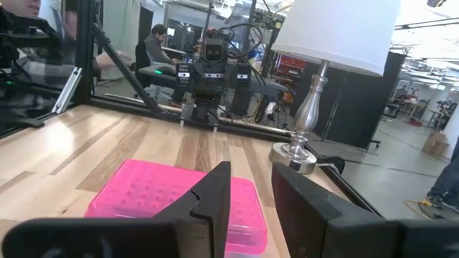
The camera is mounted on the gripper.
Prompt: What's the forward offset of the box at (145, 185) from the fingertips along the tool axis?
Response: The box at (145, 185): 6.5in.

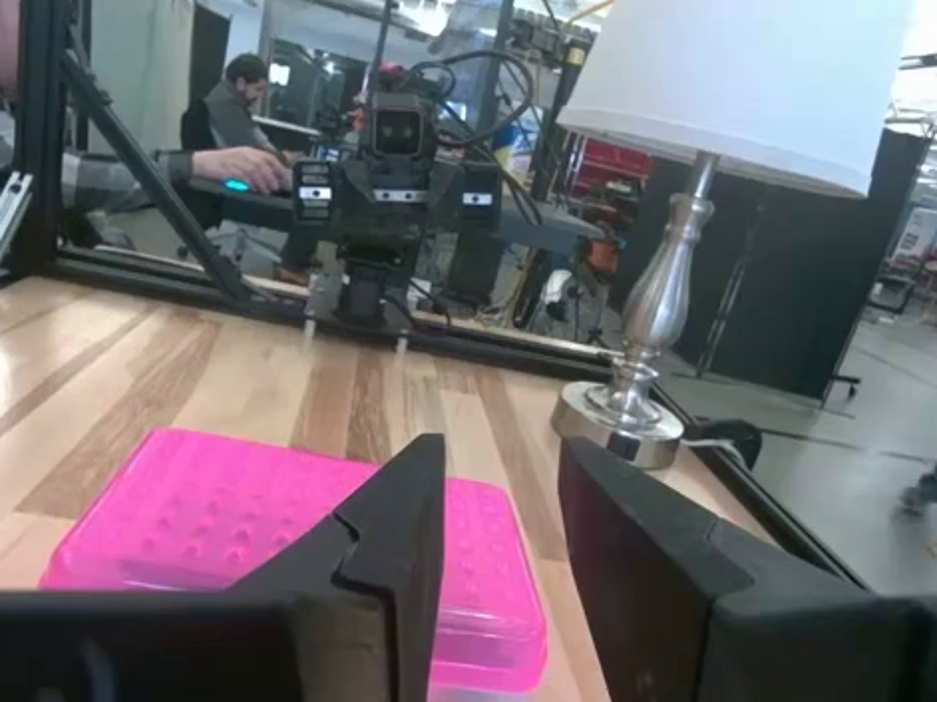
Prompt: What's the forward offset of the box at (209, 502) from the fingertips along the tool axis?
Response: The box at (209, 502): 6.5in.

